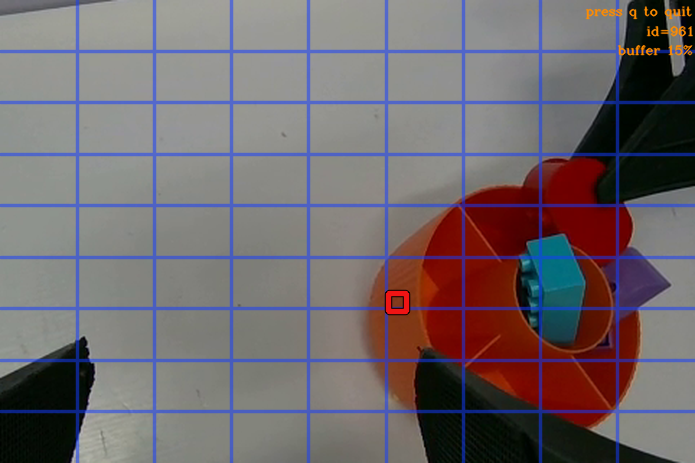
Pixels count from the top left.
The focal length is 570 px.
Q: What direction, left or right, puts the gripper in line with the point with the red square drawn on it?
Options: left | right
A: right
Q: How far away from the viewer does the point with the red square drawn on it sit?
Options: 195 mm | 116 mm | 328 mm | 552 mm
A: 328 mm
